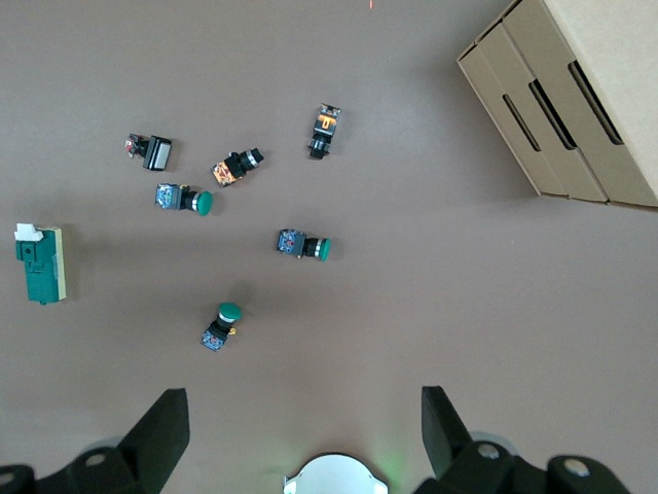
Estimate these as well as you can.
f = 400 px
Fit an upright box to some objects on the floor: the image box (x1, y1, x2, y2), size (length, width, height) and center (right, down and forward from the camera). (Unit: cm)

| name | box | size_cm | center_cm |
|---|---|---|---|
| small toy robot | [308, 103, 341, 160] | [7.7, 3.1, 3.6] | [-0.8, -16.8, 58.9] |
| small toy robot | [125, 134, 172, 171] | [6.6, 4.8, 3.3] | [-27.6, -14.8, 60.7] |
| small toy robot | [155, 183, 213, 216] | [8.4, 3.8, 3.3] | [-22.2, -7.5, 61.9] |
| small toy robot | [277, 230, 331, 261] | [8.1, 3.7, 3.0] | [-3.8, -0.5, 62.6] |
| small toy robot | [200, 303, 243, 352] | [8.3, 4.0, 3.2] | [-17.4, 13.0, 65.8] |

